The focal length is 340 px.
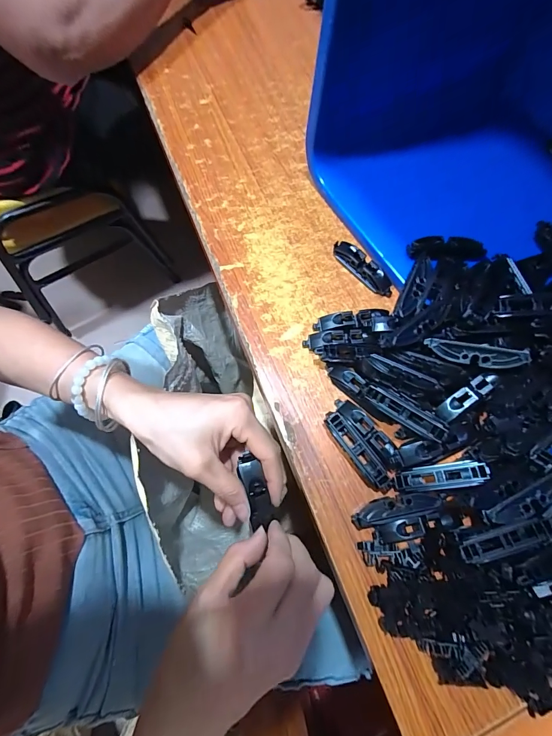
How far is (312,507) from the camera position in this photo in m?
0.306

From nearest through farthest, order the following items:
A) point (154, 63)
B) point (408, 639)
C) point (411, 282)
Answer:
point (408, 639) < point (411, 282) < point (154, 63)

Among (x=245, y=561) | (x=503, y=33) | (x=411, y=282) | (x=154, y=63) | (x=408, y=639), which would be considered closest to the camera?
(x=245, y=561)

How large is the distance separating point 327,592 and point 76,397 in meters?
0.223

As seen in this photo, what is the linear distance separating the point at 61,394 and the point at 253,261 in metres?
0.231

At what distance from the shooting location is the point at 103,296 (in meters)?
1.009

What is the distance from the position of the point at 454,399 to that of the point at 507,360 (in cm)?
5.3

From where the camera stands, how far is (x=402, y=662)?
0.274 meters

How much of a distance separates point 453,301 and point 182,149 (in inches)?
14.50

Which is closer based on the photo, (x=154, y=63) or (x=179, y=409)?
(x=179, y=409)

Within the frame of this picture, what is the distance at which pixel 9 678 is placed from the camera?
0.261 m

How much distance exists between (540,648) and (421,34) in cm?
58.3

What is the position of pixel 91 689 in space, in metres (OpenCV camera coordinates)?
(-0.182, 0.319, 0.340)

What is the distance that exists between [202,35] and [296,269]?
0.406 meters

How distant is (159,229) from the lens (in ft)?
3.731

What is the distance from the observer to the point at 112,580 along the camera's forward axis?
35.7 cm

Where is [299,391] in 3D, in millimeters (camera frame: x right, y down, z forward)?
(23, 23, 340)

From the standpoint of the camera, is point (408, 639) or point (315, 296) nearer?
point (408, 639)

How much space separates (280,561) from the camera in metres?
0.201

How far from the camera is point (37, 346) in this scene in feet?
0.922

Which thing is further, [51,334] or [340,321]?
[340,321]

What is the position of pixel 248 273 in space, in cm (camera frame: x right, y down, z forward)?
(-3.1, -10.4, 37.9)

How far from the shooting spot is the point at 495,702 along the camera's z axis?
0.265 m
